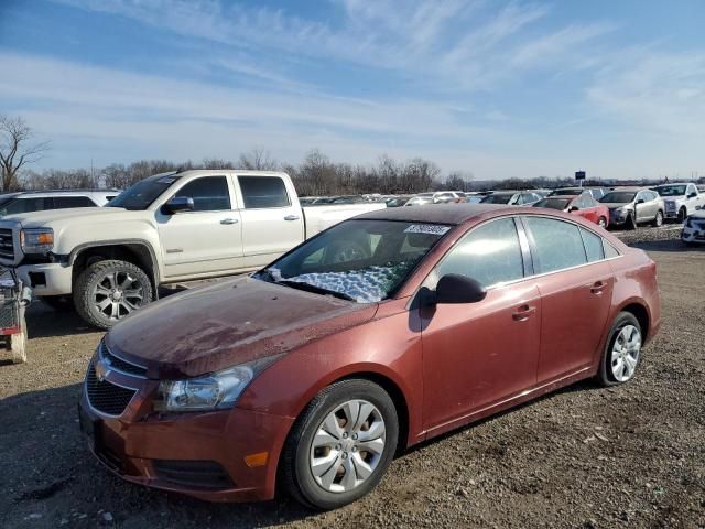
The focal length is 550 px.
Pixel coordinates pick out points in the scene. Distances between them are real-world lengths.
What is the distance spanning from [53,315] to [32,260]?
6.16 ft

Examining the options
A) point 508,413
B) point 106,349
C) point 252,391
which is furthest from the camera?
point 508,413

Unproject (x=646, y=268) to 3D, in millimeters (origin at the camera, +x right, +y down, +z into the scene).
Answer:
(2539, 33, 4773)

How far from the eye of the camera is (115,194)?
12.3 metres

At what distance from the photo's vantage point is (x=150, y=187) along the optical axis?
7617 millimetres

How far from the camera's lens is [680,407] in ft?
13.8

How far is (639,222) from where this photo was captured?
22.0 meters

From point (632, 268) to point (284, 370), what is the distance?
132 inches

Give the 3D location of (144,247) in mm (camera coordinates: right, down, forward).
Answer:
(-2572, -211, 6836)

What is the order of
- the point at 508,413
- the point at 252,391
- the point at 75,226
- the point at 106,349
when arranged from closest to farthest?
the point at 252,391
the point at 106,349
the point at 508,413
the point at 75,226

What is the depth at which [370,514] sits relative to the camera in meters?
2.89

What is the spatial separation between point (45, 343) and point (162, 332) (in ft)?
13.4

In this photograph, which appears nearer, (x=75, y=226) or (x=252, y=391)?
(x=252, y=391)

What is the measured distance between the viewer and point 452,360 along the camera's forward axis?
3.30 meters

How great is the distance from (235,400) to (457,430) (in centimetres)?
188

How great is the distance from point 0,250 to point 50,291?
983mm

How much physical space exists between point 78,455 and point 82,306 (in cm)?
321

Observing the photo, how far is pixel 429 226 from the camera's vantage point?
3.88 m

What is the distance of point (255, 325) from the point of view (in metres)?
2.99

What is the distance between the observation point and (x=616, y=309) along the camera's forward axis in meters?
4.39

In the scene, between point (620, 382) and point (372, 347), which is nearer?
point (372, 347)

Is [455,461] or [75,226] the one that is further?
[75,226]

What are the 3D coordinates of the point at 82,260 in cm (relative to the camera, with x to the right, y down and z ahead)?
(-324, -5, 661)
